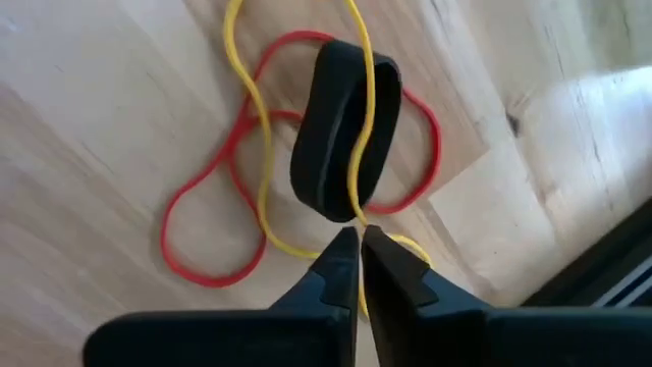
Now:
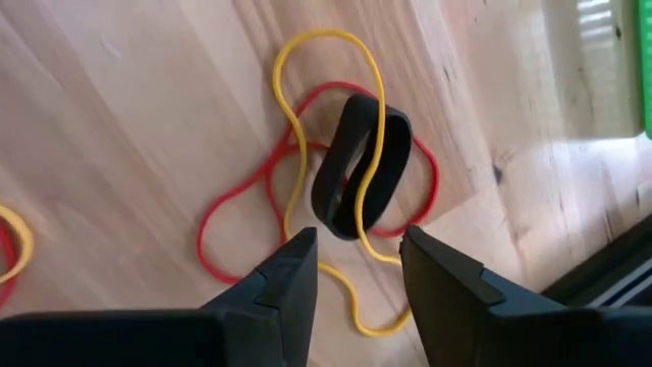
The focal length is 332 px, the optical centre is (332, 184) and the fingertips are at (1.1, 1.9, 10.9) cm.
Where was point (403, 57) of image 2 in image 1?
out of view
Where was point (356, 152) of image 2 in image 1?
[336, 117]
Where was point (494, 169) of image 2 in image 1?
[509, 119]
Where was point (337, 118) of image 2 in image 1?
[308, 79]
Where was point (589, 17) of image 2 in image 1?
out of view
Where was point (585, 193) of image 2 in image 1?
[625, 134]
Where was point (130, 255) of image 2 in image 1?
[88, 265]
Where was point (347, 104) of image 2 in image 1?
[319, 60]
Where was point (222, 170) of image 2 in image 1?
[178, 159]
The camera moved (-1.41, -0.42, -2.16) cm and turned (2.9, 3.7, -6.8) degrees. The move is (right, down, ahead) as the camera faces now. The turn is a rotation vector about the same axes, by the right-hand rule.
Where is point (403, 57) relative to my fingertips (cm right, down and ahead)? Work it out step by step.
Match in image 1: out of view, so can't triangulate
Depth ≈ 13.1 cm
Right of the camera = (x - centre x) × depth / focal length = (403 - 332) × 13.1 / 332 = 2.8 cm
Down from the camera = (y - centre y) × depth / focal length = (57 - 184) × 13.1 / 332 = -5.0 cm
From the fingertips = (right, down, depth) - fingertips = (2.8, -5.0, 13.1) - (1.1, 1.9, 10.9) = (1.7, -6.9, 2.2) cm
Between the fingers? no
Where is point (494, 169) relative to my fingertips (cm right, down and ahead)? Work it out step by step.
Match in image 1: (509, 119)
Lens distortion: small
With the camera's turn undone = (509, 119) rotated by (-2.9, -3.7, 6.8) degrees = (486, 157)
Shift in y = 157 - 169 = -12 px
Pixels from centre = 157 - 184 = -27 px
Depth = (focal length × move down - pixels from centre × move ahead) / shift = (332 × (-0.42) - (-27) × (-2.16)) / (-12) = (-139.44 - 58.32) / (-12) = -197.76 / (-12) = 16.5 cm
Right of the camera = (x - centre x) × depth / focal length = (494 - 332) × 16.5 / 332 = 8.1 cm
Down from the camera = (y - centre y) × depth / focal length = (169 - 184) × 16.5 / 332 = -0.7 cm
From the fingertips = (right, down, depth) - fingertips = (8.1, -0.7, 16.5) - (1.1, 1.9, 10.9) = (7.0, -2.6, 5.6) cm
Between the fingers? no
